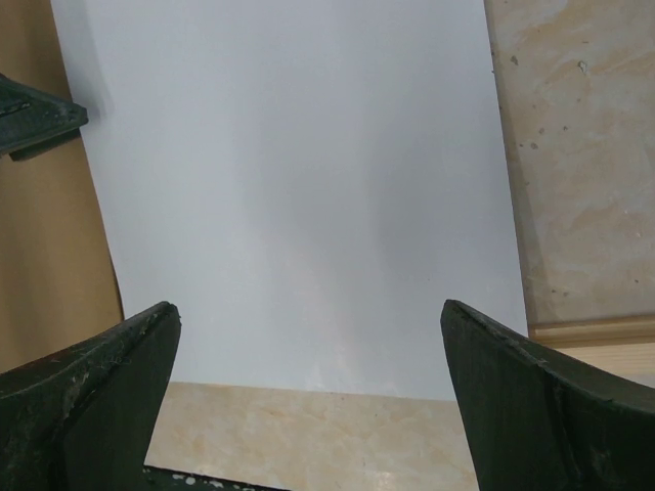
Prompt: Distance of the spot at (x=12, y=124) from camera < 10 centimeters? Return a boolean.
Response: False

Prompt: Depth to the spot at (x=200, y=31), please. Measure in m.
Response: About 0.302 meters

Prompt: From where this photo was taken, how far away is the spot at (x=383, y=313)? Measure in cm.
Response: About 27.0 centimeters

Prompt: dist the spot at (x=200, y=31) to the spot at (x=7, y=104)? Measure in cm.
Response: About 14.0 centimeters

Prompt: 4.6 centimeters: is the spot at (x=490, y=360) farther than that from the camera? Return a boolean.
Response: True

